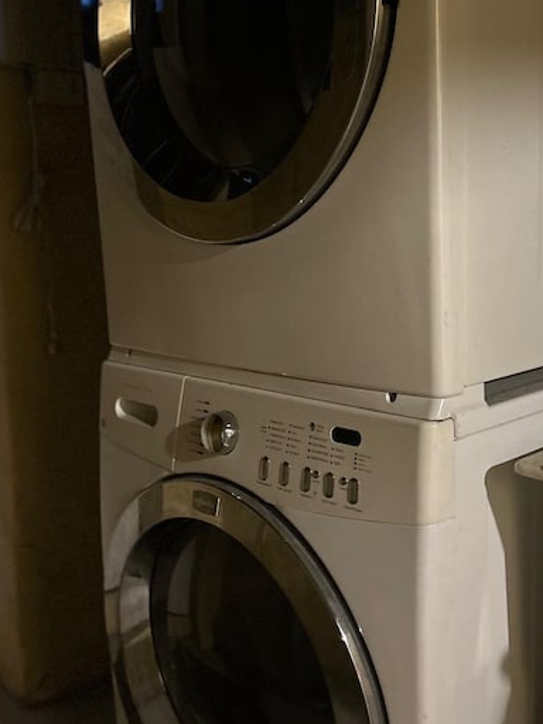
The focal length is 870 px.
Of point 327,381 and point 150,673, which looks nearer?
point 327,381

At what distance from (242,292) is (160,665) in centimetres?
57

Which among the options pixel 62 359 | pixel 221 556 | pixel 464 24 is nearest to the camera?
pixel 464 24

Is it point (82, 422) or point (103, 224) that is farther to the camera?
point (82, 422)

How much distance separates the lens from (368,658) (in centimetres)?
96

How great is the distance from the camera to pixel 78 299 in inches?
70.3

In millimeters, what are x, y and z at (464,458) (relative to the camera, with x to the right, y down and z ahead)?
(200, 100, 917)

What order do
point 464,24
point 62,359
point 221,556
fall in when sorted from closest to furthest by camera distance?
point 464,24 → point 221,556 → point 62,359

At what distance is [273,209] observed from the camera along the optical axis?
3.16 feet

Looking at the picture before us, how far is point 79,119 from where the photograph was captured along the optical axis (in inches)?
67.9

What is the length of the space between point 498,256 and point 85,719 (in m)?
1.36

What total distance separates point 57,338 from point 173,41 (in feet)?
2.62

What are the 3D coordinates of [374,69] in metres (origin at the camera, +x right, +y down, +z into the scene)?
(0.10, -0.29, 0.86)

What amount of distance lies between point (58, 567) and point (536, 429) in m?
1.17

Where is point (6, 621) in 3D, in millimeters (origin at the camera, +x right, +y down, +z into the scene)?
(-564, 551, 1854)

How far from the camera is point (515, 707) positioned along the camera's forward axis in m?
1.04

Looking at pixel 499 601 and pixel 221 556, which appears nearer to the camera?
pixel 499 601

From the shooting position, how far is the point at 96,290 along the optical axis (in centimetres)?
181

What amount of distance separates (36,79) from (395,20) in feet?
3.29

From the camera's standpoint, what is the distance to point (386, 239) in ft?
2.92

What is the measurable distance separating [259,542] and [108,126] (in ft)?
1.92

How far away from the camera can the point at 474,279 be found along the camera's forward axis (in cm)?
90

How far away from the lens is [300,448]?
990 mm
